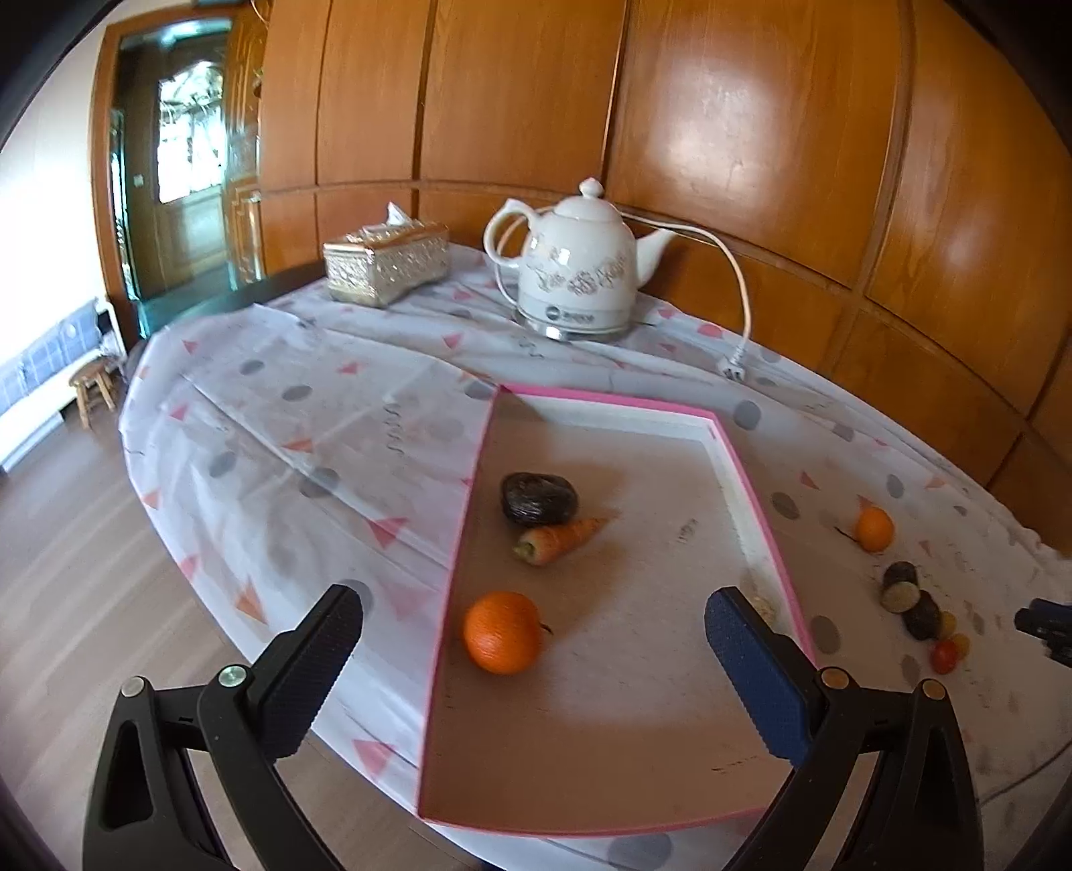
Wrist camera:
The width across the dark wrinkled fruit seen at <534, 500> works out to 4.5 cm.
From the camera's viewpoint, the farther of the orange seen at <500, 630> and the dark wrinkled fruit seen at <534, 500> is the dark wrinkled fruit.
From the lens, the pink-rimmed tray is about 16.3 cm away.
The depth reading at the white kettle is 41.9 cm.
